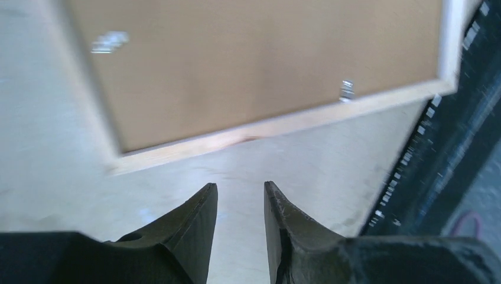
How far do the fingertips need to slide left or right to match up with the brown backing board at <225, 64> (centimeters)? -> About 1.6 centimeters to the left, I think.
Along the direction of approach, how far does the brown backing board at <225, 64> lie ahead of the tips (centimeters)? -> Looks like 10.6 centimeters.
